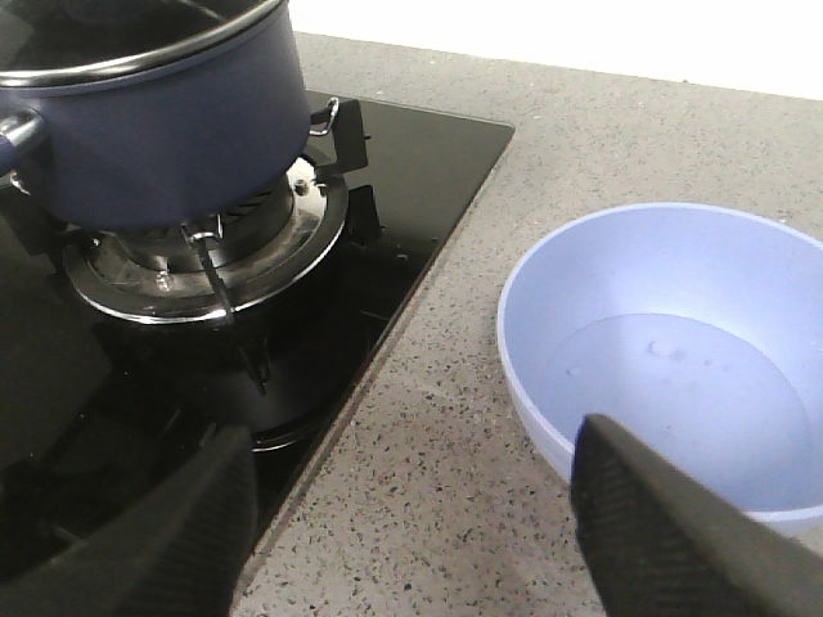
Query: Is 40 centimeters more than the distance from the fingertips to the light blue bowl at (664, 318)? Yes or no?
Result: yes
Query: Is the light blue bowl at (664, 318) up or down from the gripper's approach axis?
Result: down
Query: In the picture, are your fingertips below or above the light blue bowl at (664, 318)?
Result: below
